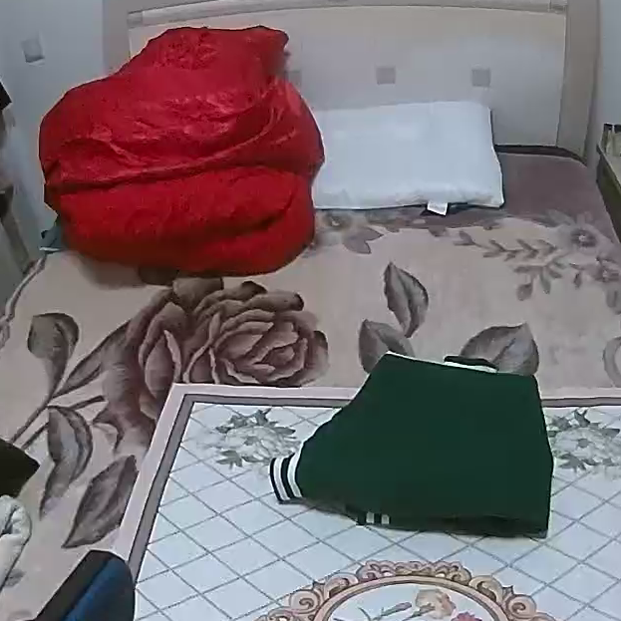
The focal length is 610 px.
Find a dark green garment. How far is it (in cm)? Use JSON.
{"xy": [438, 445], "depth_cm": 86.3}
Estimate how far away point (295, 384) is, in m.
1.037
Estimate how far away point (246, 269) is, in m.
1.243
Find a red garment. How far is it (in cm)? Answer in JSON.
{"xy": [182, 160], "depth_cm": 111.4}
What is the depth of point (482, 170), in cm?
141.8
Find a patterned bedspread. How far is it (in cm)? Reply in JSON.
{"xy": [520, 287], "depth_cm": 120.1}
